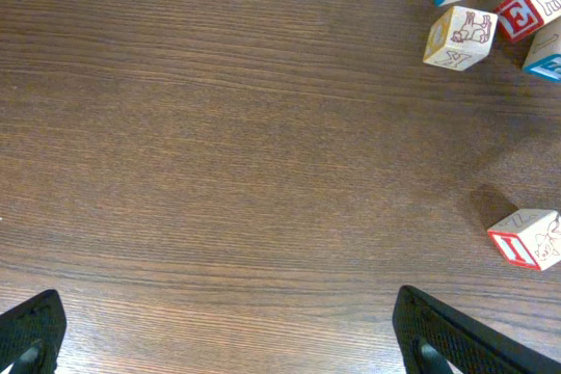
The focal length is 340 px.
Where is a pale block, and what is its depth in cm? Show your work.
Position in the image: (527, 234)
Edges: (525, 209), (525, 266)
Size in the image = 266 - 209 = 57 px
True size ≈ 4.2 cm
Depth = focal length * true size / size in the image = 340 * 4.2 / 57 = 25.1 cm
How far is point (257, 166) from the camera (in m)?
0.265
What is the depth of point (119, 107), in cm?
27.2
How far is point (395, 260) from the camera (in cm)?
25.7
